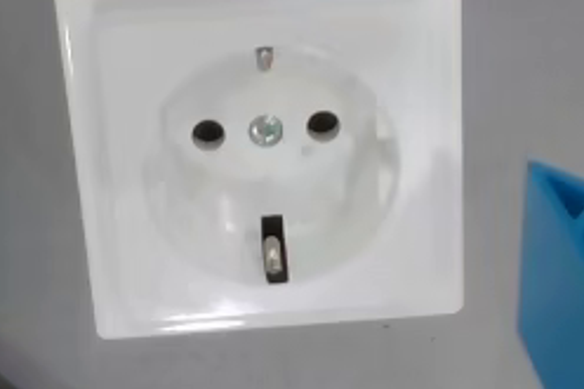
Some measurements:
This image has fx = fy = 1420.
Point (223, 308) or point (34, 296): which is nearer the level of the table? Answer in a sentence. The one that's lower is point (34, 296).
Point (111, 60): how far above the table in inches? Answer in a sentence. Measured up from the table, point (111, 60) is at 2 inches.
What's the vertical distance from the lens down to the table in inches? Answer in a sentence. The lens's height over the table is 10 inches.
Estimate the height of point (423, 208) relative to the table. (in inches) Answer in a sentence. Measured up from the table, point (423, 208) is at 2 inches.
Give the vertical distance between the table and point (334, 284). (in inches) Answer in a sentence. Point (334, 284) is 2 inches above the table.
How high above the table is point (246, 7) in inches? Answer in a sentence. Point (246, 7) is 2 inches above the table.
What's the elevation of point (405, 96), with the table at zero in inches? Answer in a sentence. Measured up from the table, point (405, 96) is at 2 inches.
